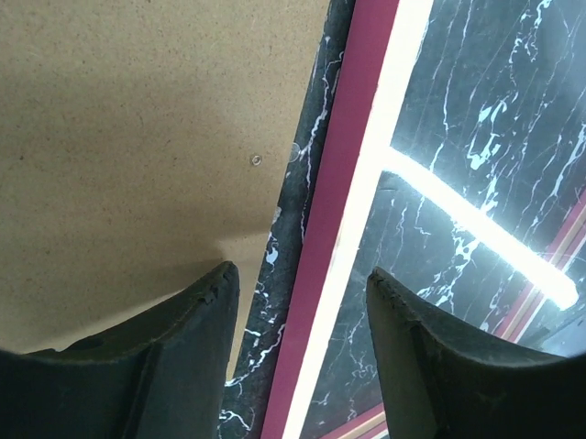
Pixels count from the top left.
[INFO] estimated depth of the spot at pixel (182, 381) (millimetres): 83
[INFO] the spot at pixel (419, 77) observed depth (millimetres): 160
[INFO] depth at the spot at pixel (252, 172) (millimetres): 138
